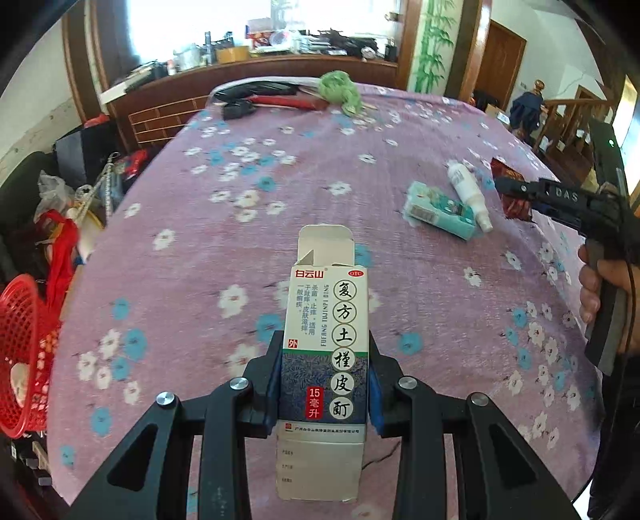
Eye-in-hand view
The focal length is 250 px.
Prompt: I want the one farther from the camera, the spot at pixel (351, 359) or the spot at pixel (236, 177).
Response: Farther: the spot at pixel (236, 177)

Prompt: Estimate the real-world distance between the spot at pixel (225, 308) and the spot at pixel (236, 177). Roughly is fine.
Response: Estimated: 17 centimeters.

Prompt: Where along the depth axis is the spot at pixel (380, 141), counting from the camera? Roughly is fine.
Response: The camera is 34 centimeters from the spot at pixel (380, 141).

Prompt: When you look at this picture and think about how far things are from the camera, which would you say is nearer, the spot at pixel (431, 128) or the spot at pixel (293, 383)?
Response: I'd say the spot at pixel (293, 383).

Prompt: Give me the range from the camera to the spot at pixel (225, 308). Roughly is fine.
Response: Roughly 18 centimeters from the viewpoint.

Prompt: What distance is there between the spot at pixel (208, 323) and the spot at pixel (431, 128)? Roughly is fine.
Response: Roughly 51 centimeters.

